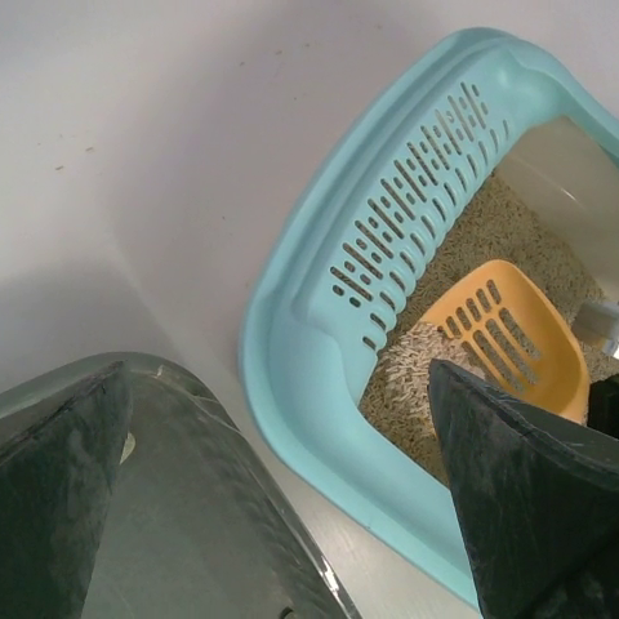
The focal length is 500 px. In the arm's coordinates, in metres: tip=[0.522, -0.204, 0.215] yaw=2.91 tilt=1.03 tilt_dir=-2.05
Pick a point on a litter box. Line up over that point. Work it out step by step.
Litter box: pixel (486, 103)
Spot straight below the gripper: (191, 368)
Gap right in the image ≈ 0.169 m
Gap up in the image ≈ 0.159 m
Image right, in the arm's axes = (cos(yaw), sin(yaw)) = (cos(2.91), sin(2.91)) = (-0.973, 0.230)
Image up, in the arm's axes = (-sin(yaw), cos(yaw)) = (-0.230, -0.973)
Move = gap right × image right + gap up × image up = 0.169 × (-0.973, 0.230) + 0.159 × (-0.230, -0.973) = (-0.201, -0.116) m
Goal = tip + move = (0.522, -0.204) + (-0.201, -0.116) = (0.321, -0.320) m
Distance to move = √((-0.201)² + (-0.116)²) = 0.232 m
Already lined up (within 0.02 m)? 0.232 ≥ 0.02, so no
